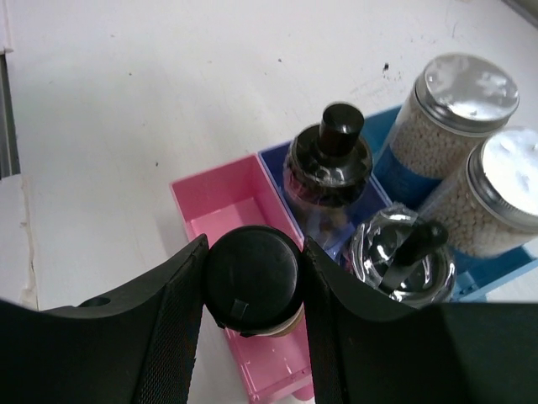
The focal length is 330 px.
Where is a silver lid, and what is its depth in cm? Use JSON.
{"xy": [464, 92], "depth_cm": 19.2}
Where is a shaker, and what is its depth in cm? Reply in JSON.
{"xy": [328, 163], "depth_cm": 21.1}
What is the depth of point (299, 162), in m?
0.217
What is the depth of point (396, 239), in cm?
19.2
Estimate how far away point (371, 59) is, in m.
0.431
